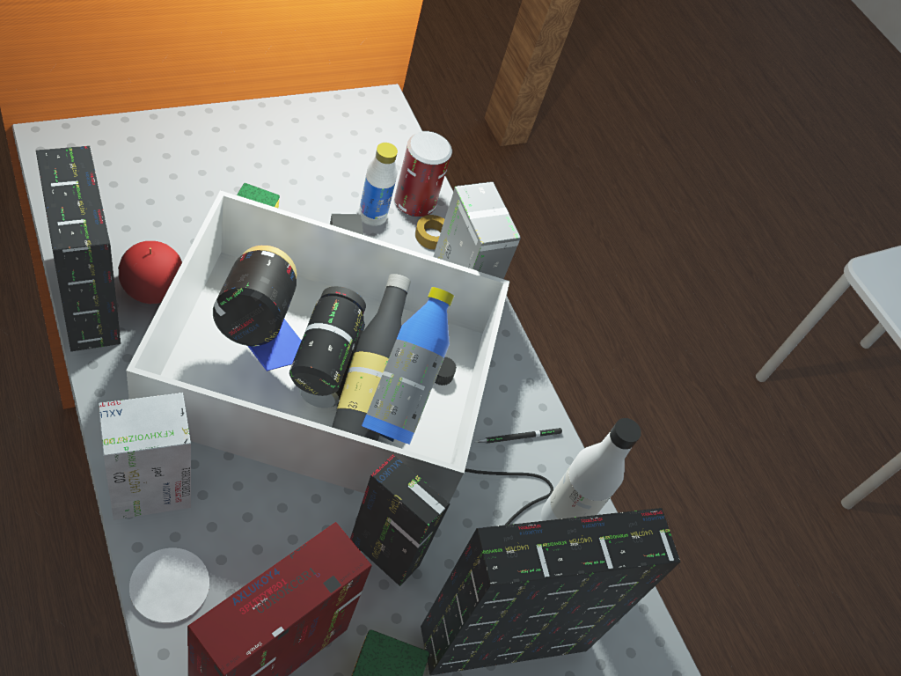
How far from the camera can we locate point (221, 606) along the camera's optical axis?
890mm

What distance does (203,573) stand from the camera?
1097 mm

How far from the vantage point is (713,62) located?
3.30 meters

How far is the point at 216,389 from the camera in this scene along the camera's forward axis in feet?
4.06

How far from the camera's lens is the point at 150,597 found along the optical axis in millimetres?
1070

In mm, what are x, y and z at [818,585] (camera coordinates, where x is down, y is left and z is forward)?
(567, -843, 2215)

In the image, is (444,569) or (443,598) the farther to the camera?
(444,569)

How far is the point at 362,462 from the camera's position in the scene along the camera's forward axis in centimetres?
114.2

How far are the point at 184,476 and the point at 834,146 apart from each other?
2732 millimetres

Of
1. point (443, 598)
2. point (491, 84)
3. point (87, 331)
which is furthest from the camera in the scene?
point (491, 84)

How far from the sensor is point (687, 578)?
2.15m

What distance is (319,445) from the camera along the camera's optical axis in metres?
1.13

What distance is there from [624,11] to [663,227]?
1004 mm

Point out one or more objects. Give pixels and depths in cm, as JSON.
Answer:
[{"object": "jar", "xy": [328, 341], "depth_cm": 117.2}, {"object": "coaster", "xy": [169, 585], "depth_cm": 108.1}]

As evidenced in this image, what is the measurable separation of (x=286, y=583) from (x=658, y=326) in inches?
71.32

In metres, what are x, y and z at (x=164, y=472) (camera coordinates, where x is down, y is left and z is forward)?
(0.146, 0.311, 1.053)

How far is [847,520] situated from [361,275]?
1564mm

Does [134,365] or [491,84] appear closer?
[134,365]
